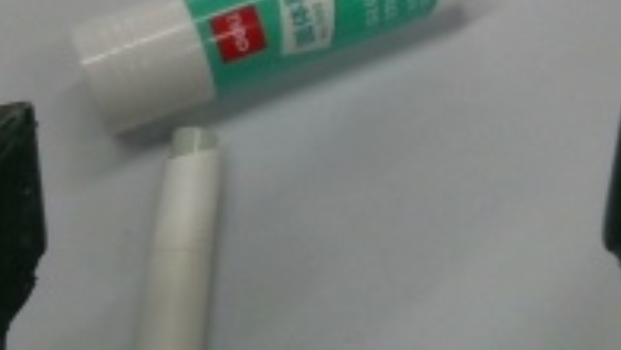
Input: From where this photo was taken, how far away is the glue stick at <288, 11>?
Output: 0.148 m
Input: Tell me the distance from the camera to the white pen at <176, 300>.
Output: 0.140 m
Input: Tell me the distance from the camera to the surface at <447, 30>.
Output: 0.177 m
Input: What is the distance between the camera and the surface at <125, 211>?
Output: 0.154 m
